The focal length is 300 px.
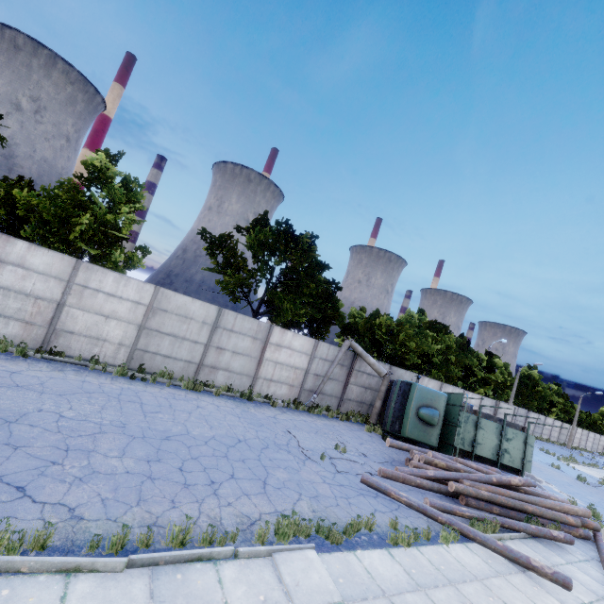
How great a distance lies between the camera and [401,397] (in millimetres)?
16734

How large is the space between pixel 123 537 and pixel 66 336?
10059mm

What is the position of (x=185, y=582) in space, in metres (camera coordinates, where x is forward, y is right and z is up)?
(4.38, -1.69, -4.07)

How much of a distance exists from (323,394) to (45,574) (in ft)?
47.8

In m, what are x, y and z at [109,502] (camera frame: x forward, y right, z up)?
(5.37, -3.41, -3.56)

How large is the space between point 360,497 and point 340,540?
104 inches

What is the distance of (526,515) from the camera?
36.3 ft

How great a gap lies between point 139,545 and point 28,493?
209cm

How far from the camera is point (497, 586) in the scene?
682 centimetres

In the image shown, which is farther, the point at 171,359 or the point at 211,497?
the point at 171,359

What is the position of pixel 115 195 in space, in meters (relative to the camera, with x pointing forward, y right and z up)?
(12.90, -7.96, 4.53)

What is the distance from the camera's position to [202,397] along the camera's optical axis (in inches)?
494

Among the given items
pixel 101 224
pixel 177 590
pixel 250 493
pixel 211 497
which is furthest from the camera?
pixel 101 224

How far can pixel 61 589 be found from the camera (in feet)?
12.3

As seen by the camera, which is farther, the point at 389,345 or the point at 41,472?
the point at 389,345

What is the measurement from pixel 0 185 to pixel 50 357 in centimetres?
853

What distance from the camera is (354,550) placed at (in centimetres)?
635

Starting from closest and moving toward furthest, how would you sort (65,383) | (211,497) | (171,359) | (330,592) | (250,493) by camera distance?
(330,592) → (211,497) → (250,493) → (65,383) → (171,359)

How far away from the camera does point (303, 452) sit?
10.4 m

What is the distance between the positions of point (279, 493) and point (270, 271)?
44.1 ft

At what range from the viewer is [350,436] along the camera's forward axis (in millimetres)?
14344

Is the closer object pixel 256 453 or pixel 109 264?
pixel 256 453

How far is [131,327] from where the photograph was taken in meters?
12.8
